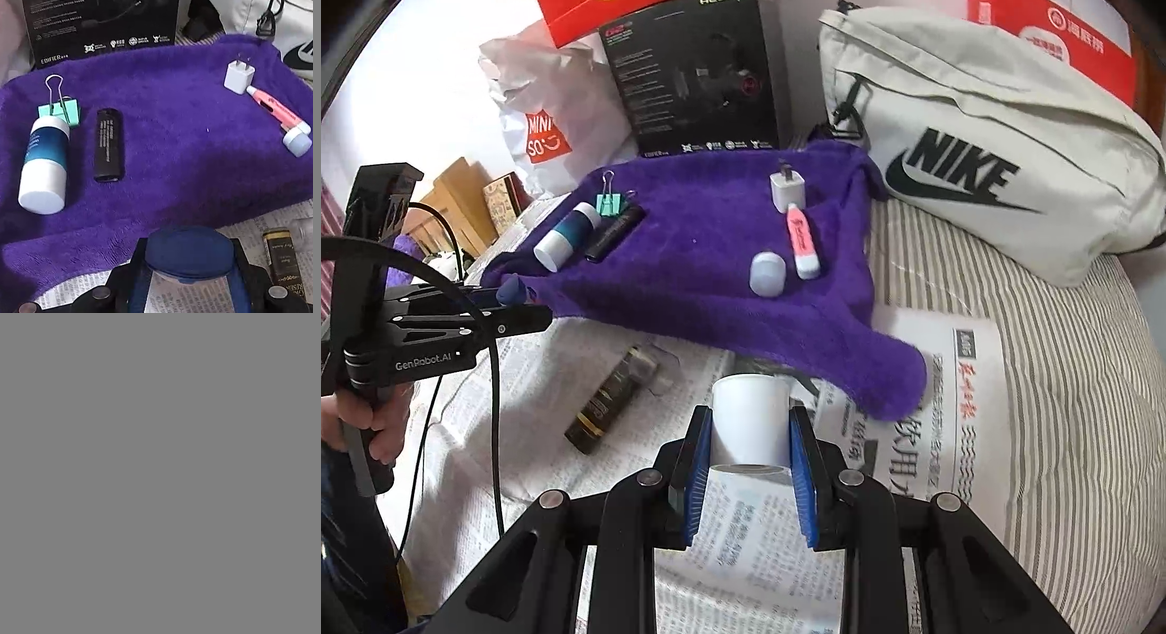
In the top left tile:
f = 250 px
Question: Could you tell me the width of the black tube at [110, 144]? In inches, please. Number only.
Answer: 0.9

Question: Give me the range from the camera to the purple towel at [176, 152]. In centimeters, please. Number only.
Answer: 21.3

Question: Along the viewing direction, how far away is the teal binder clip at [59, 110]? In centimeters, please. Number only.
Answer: 20.9

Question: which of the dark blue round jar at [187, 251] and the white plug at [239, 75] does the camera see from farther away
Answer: white plug

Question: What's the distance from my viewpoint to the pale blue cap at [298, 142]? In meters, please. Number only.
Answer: 0.217

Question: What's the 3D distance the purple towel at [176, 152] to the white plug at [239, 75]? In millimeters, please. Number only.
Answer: 126

